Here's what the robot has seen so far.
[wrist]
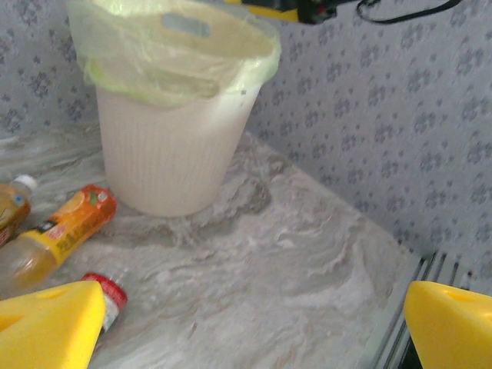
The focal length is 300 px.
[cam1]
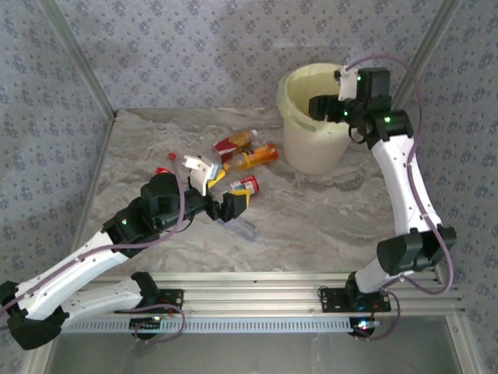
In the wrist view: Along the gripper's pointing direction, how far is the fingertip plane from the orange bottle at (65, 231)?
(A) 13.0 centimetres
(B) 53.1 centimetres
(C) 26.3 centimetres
C
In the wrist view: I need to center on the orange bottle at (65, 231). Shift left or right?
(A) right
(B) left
B
